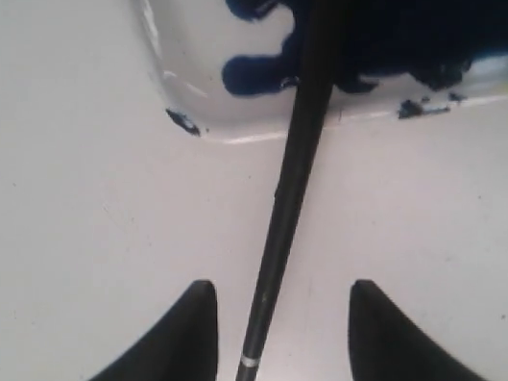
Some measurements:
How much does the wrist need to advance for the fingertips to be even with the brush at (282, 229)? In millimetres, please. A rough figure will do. 91
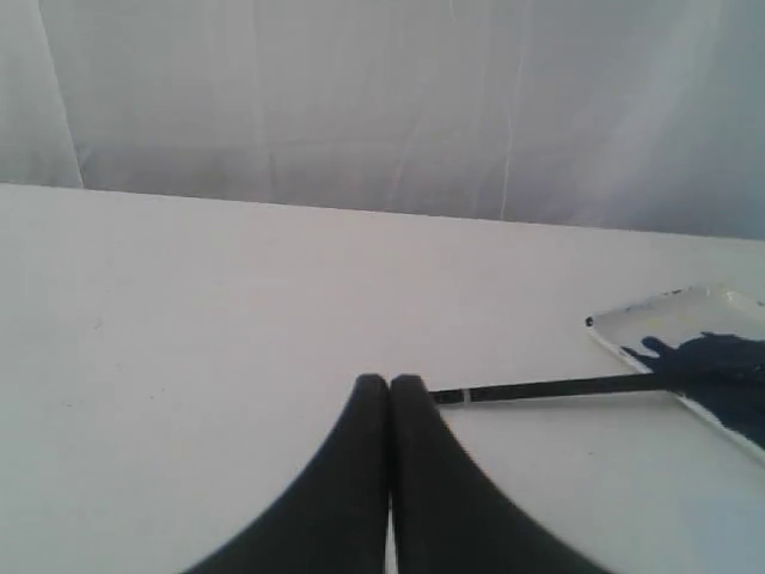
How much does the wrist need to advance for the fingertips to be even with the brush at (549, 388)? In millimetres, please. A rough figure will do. 268
